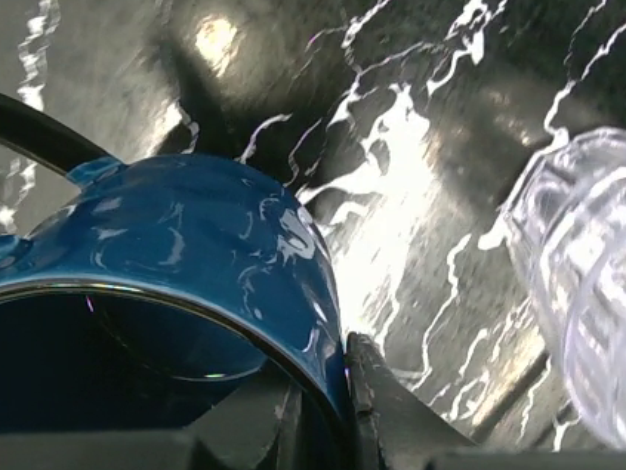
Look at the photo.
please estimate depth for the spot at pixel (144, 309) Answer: 156 mm
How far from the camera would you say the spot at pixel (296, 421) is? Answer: 87 mm
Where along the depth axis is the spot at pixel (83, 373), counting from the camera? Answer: 149 mm
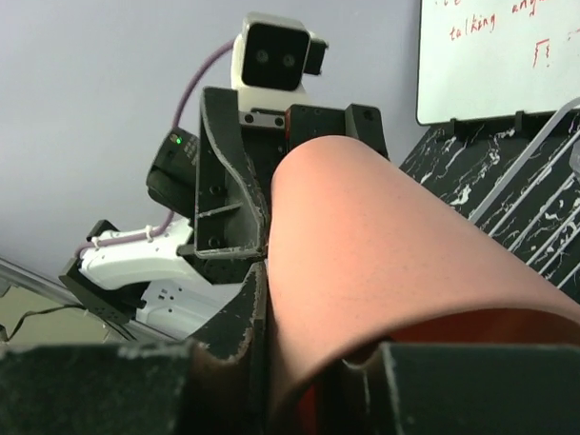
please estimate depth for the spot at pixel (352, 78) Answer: 799 mm
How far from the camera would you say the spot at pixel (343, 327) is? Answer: 75 mm
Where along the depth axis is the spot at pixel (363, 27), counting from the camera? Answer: 773 mm
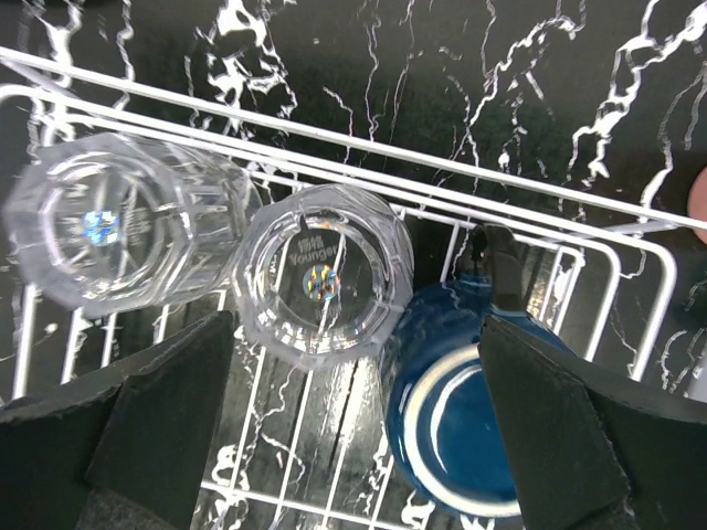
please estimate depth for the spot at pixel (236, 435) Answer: 282 mm
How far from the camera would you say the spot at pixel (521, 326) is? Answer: 163 mm
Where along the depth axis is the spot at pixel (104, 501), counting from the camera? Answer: 76 mm
